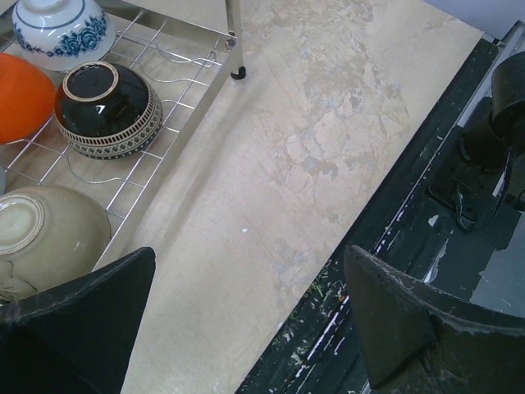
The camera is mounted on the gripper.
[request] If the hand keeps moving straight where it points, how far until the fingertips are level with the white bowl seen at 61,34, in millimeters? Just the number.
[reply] 307
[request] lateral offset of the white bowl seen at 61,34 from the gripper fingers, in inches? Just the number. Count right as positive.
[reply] -9.0
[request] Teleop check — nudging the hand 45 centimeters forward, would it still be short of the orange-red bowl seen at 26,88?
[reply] no
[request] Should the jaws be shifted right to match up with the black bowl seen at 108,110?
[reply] no
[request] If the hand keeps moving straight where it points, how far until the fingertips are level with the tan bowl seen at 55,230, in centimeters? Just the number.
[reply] 7.8
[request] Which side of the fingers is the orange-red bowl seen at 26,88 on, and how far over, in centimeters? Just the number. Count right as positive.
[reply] -25.0
